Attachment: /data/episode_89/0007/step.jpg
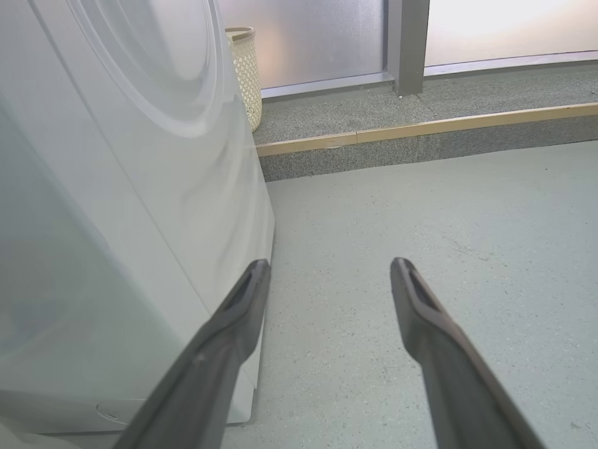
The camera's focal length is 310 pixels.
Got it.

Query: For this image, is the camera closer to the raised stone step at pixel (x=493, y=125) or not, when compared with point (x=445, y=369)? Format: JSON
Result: {"estimate": false}
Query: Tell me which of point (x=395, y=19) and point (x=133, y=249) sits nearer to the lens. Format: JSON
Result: {"estimate": "point (x=133, y=249)"}
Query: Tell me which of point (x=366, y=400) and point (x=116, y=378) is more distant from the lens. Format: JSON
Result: {"estimate": "point (x=366, y=400)"}
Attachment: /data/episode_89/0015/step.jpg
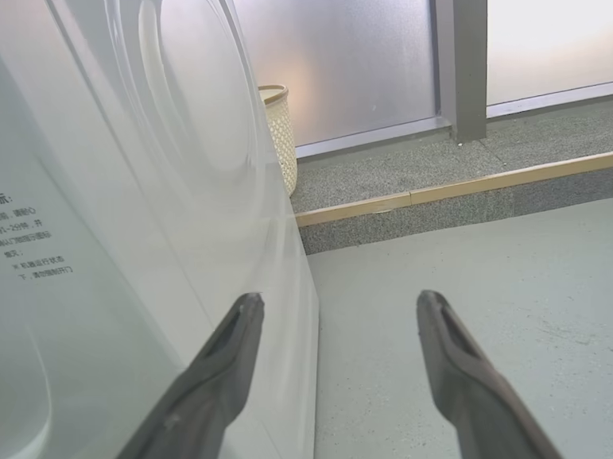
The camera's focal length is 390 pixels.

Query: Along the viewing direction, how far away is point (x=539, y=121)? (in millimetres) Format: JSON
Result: {"estimate_mm": 1048}
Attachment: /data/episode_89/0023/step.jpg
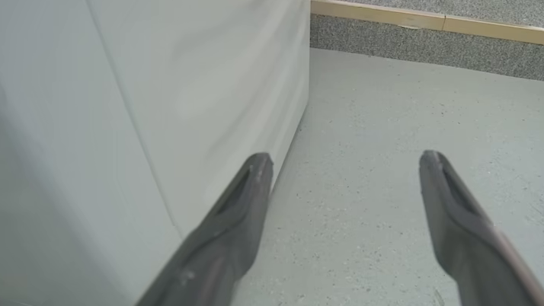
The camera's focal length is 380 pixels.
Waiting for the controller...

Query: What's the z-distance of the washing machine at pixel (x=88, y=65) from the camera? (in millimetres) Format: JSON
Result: {"estimate_mm": 175}
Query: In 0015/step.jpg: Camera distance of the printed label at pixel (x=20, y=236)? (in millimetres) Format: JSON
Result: {"estimate_mm": 205}
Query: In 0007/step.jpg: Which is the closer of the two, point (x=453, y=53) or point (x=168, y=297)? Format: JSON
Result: {"estimate": "point (x=168, y=297)"}
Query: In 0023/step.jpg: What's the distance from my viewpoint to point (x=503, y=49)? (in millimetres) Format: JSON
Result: {"estimate_mm": 699}
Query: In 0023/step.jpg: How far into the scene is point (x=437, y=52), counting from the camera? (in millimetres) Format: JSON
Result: {"estimate_mm": 752}
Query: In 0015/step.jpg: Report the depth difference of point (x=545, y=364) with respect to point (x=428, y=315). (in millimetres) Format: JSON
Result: {"estimate_mm": 469}
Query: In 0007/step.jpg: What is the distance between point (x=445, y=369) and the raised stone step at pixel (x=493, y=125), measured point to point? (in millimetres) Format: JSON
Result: {"estimate_mm": 957}
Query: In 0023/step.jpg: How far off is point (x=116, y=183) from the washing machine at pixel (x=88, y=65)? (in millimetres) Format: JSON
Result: {"estimate_mm": 67}
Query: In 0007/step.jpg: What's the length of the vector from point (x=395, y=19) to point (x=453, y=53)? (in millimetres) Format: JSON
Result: {"estimate_mm": 278}
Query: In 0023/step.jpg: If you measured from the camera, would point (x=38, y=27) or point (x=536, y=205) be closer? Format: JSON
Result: {"estimate": "point (x=38, y=27)"}
